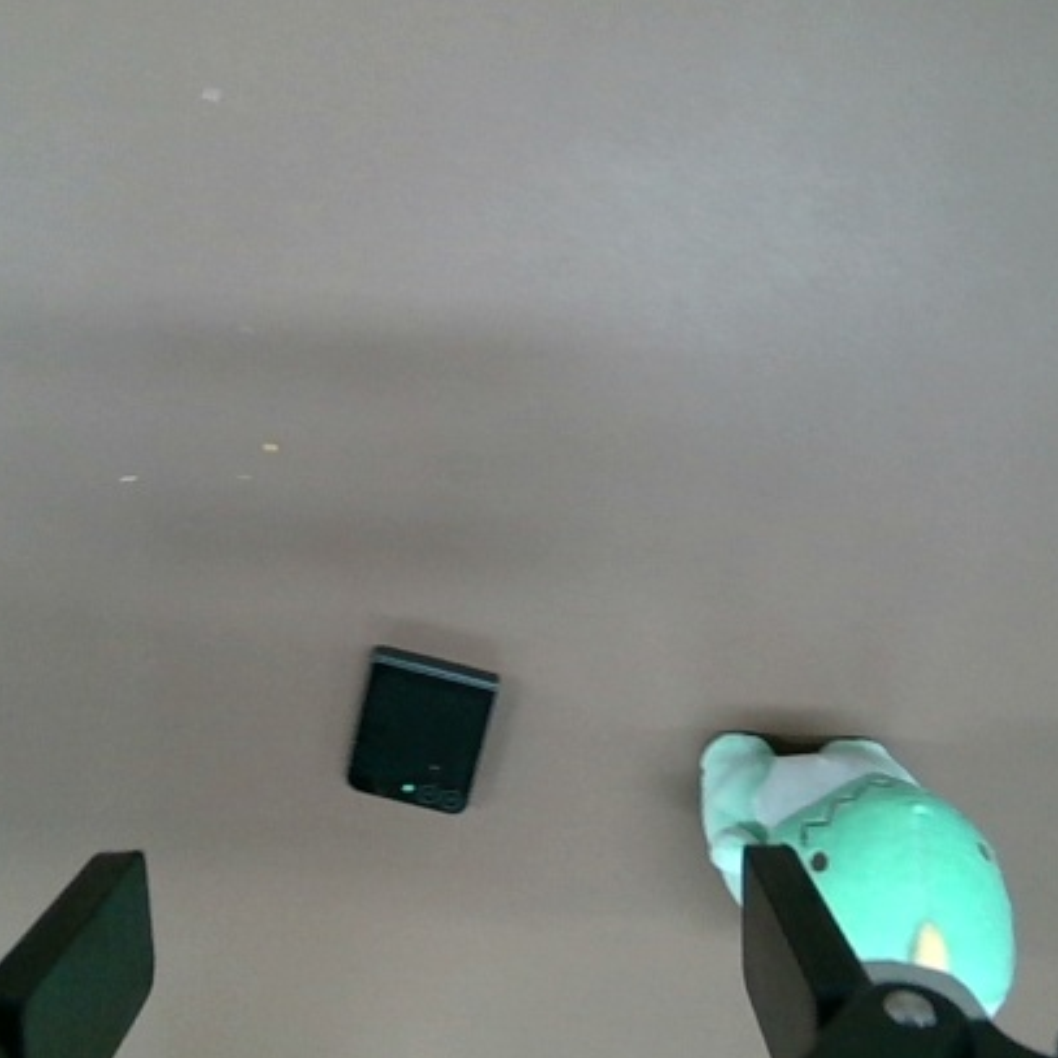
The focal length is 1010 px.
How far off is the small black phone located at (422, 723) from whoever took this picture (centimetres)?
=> 55.9 cm
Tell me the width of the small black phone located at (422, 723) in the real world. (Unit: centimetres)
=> 6.8 cm
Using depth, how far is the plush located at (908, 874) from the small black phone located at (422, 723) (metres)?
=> 0.265 m
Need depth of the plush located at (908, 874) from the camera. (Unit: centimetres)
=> 39.6 cm
